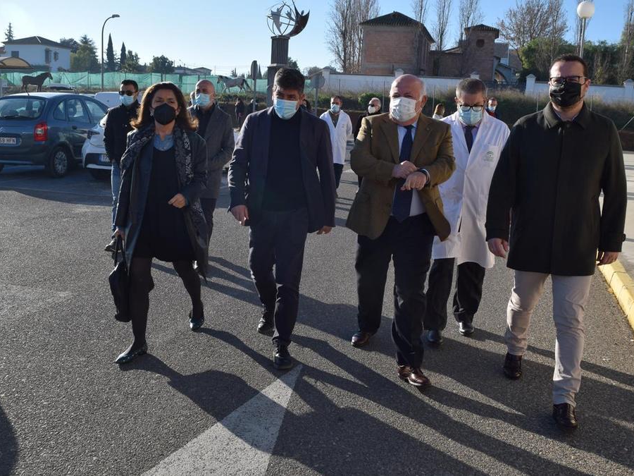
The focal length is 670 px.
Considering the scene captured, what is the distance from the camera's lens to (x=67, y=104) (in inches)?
548

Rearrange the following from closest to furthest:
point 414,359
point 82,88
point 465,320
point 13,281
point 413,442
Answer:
point 413,442 < point 414,359 < point 465,320 < point 13,281 < point 82,88

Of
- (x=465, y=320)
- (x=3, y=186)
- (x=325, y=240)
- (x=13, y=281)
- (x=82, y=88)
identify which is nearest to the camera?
(x=465, y=320)

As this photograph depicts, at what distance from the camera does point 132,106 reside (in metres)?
6.86

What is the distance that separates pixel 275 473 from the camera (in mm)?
3147

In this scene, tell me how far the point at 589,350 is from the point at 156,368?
313 cm

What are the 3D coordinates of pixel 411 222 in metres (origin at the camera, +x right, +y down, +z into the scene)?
(0.59, -0.10, 4.25)

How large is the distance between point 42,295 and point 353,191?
8.87m

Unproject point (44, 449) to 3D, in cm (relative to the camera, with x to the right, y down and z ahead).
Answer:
(-133, 103, 329)

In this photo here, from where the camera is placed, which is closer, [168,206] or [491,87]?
[168,206]

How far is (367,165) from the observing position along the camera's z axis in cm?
416

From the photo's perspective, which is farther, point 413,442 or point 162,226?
point 162,226

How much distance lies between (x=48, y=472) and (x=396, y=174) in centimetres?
243

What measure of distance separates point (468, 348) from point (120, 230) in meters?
2.60

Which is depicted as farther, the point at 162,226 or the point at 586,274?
the point at 162,226

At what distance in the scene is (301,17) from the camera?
41.8 ft

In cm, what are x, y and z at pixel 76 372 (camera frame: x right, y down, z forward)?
(-151, 84, 423)

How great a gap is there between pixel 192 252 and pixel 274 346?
87cm

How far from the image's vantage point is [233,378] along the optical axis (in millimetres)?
4212

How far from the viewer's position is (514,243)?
3966 mm

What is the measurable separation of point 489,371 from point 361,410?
112 centimetres

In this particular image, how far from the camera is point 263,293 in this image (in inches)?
195

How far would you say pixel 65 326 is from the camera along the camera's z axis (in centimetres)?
511
